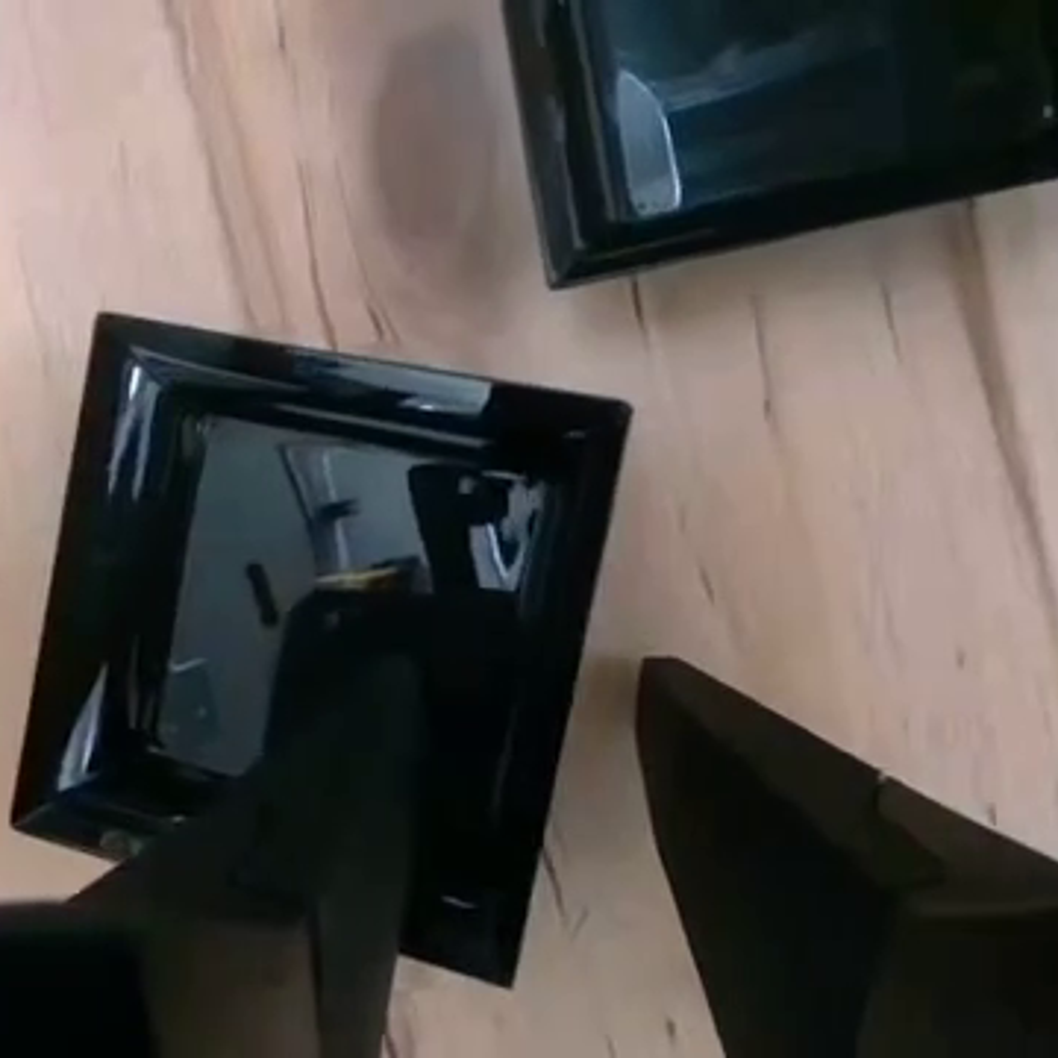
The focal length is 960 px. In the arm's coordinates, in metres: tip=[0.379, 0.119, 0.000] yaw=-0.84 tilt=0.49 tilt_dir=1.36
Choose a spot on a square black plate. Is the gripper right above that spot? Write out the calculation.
Square black plate: pixel (742, 121)
Where the gripper would land: (539, 690)
Offset right in the picture ≈ 0.022 m
Offset up in the picture ≈ 0.060 m
Picture right, in the arm's axes = (cos(yaw), sin(yaw)) = (cos(-0.84), sin(-0.84)) = (0.667, -0.745)
Picture up, in the arm's axes = (-sin(yaw), cos(yaw)) = (0.745, 0.667)
Move = offset right × picture right + offset up × picture up = 0.022 × (0.667, -0.745) + 0.060 × (0.745, 0.667) = (0.059, 0.024) m
Target = tip + move = (0.379, 0.119) + (0.059, 0.024) = (0.438, 0.143) m
Length of the move = √(0.059² + 0.024²) = 0.064 m
Lined up (within 0.02 m)? 0.064 ≥ 0.02, so no
